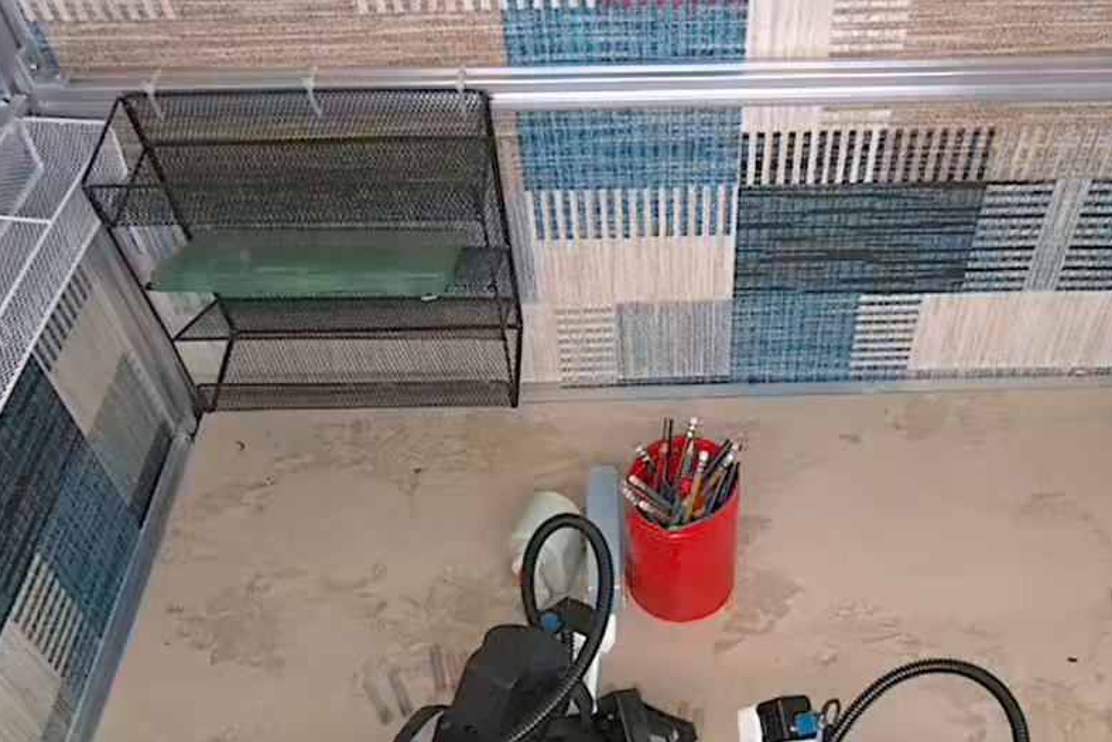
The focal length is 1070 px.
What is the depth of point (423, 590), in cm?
106.2
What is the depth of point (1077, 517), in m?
1.119
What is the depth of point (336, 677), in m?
1.011
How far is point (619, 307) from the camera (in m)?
1.188
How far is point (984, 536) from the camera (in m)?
1.125
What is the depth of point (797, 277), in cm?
116.3
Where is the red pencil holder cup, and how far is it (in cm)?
(681, 491), 96.4 cm
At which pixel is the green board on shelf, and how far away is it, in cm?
(212, 263), 100.1 cm
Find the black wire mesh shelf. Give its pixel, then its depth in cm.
(300, 252), 99.4 cm
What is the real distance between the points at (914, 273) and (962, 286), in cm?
6.2
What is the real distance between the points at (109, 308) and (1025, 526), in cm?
98.2
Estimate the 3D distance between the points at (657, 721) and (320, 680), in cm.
38.4
